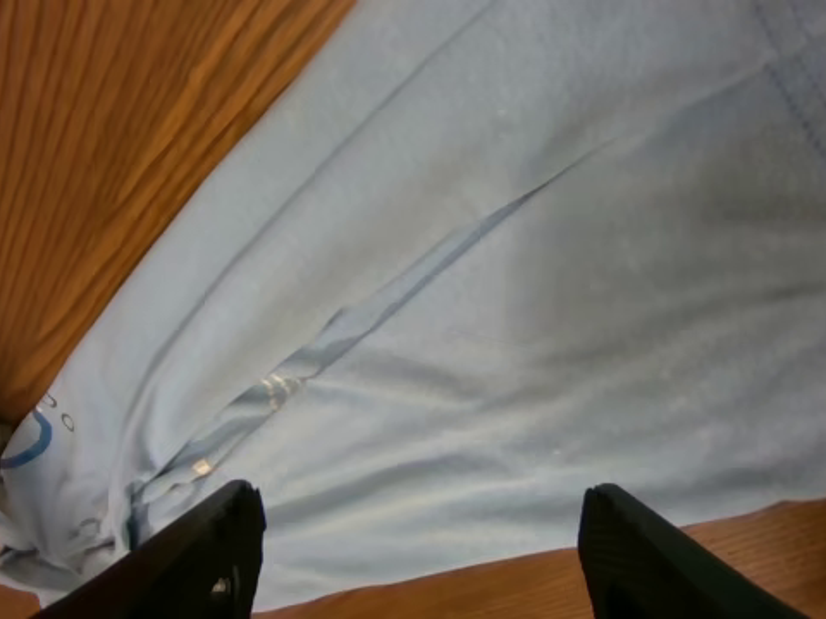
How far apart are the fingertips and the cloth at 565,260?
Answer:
125 mm.
